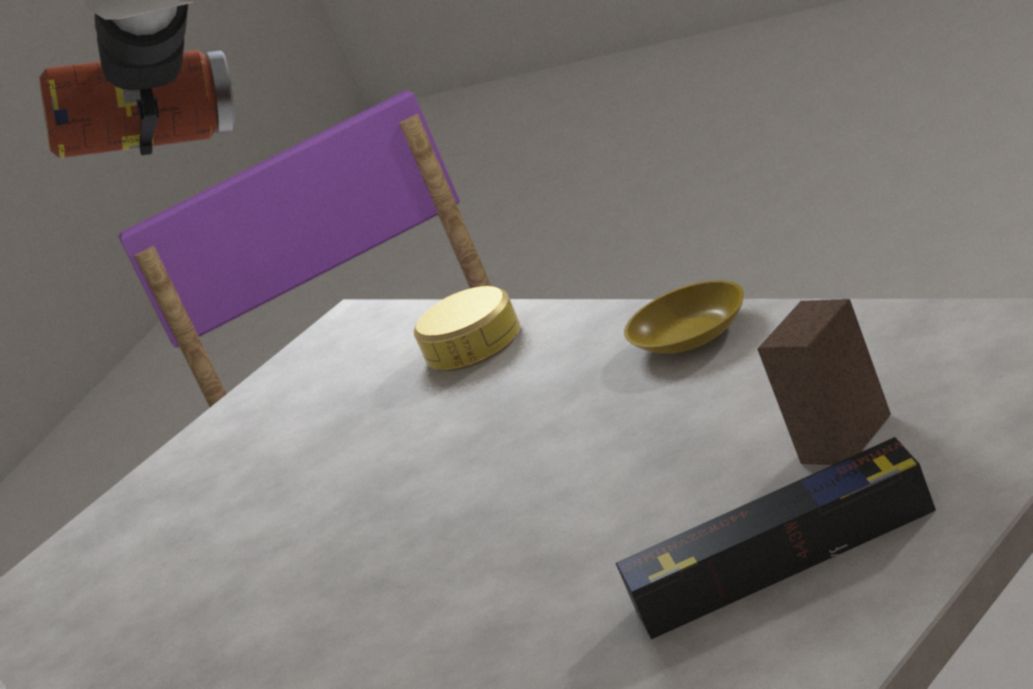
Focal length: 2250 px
From where the picture was taken, the box near (x=775, y=536) is about 1.37 m away.
The surface at (x=436, y=330) and the surface at (x=757, y=399) differ in depth, and the closer of them is the surface at (x=757, y=399).
Straight-line distance, the box near (x=775, y=536) to the jar near (x=115, y=112): 0.67 m.
The distance from the camera to the surface at (x=816, y=357) is 1.45 m.
The distance between the lens and the jar near (x=115, y=112) is 1.74 m.
The camera's distance to the bowl near (x=685, y=317) comes out to 1.76 m.
The surface at (x=190, y=91) sits 1.76 m from the camera.
The surface at (x=292, y=557) lies at roughly 1.66 m from the camera.
